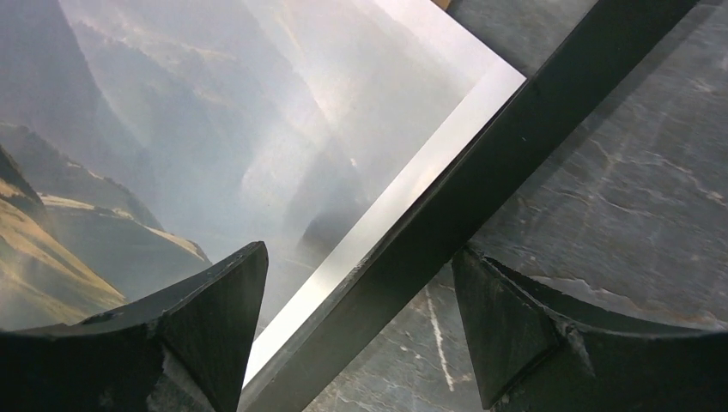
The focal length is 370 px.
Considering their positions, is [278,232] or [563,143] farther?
[278,232]

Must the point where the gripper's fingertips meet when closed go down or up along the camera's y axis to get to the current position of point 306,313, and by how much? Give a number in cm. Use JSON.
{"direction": "down", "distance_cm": 3.4}

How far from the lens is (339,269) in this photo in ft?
0.548

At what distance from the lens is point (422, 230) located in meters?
0.142

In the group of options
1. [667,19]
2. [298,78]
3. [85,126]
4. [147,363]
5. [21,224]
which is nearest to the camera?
[147,363]

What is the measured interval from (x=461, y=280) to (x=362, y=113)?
76 mm

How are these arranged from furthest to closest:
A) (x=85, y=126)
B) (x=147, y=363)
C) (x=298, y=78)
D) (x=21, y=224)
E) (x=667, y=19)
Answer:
(x=21, y=224) → (x=85, y=126) → (x=298, y=78) → (x=667, y=19) → (x=147, y=363)

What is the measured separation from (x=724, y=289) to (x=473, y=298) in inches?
3.50

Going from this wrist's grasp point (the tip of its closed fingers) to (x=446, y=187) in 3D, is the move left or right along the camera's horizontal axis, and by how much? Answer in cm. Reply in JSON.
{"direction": "right", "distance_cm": 3.3}

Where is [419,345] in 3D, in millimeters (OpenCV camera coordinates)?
(26, 63, 168)

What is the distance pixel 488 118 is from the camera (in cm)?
13.8

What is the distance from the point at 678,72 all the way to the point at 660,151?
2.5cm

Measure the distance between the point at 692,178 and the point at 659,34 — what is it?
1.90 inches

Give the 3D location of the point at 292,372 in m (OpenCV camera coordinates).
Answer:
(-0.033, 0.077, 0.172)

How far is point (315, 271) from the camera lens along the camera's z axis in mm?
172

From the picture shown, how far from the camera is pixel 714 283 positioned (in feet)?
0.417

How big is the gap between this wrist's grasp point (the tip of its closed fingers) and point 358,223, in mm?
15

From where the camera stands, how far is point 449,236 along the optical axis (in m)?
0.142

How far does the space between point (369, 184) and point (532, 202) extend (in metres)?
0.064

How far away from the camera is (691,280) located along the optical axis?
0.129 metres

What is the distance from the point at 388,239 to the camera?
154 millimetres

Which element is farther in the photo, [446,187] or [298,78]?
[298,78]

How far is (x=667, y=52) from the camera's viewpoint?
4.68 inches

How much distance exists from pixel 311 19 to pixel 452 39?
58mm

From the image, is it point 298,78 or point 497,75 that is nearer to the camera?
point 497,75

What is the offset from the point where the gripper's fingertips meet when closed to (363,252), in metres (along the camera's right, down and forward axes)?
(0.002, 0.003, 0.011)

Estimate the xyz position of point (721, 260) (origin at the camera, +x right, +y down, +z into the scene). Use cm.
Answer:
(12.2, 1.8, 12.5)
